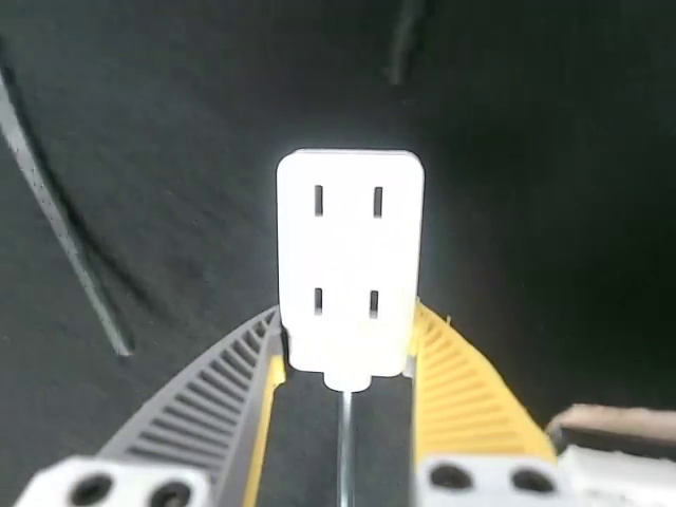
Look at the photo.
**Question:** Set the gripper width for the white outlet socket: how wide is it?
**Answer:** Around 3.3 centimetres.

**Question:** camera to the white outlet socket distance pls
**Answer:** Around 11.2 centimetres.

